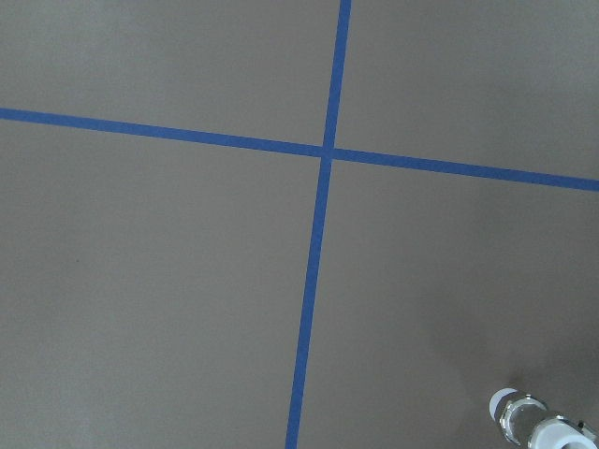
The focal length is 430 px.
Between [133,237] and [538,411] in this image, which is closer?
[538,411]

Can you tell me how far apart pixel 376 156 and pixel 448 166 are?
0.213 ft

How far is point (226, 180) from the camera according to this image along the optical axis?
0.391 m

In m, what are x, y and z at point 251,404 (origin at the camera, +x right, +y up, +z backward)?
(-0.043, -0.158, -0.384)

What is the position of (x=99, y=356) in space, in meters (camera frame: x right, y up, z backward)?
(-0.179, -0.117, -0.388)

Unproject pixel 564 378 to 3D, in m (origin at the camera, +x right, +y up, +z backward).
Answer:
(0.233, -0.134, -0.380)

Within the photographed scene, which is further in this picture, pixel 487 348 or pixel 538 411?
pixel 487 348

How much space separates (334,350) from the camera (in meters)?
0.385

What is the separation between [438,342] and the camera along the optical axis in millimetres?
383

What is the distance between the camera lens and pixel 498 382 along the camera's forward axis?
38.1 cm

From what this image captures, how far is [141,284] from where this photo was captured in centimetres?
38.9

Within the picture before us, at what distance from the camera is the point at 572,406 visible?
379 mm

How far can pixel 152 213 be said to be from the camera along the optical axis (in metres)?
0.391

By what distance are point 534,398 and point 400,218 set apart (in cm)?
18.5

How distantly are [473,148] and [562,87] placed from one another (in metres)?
0.098

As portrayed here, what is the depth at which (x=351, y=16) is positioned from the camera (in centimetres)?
39.4

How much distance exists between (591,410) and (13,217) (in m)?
0.543

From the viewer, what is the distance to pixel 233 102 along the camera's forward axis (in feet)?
1.290

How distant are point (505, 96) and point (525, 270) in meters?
0.157

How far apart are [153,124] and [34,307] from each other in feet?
0.644
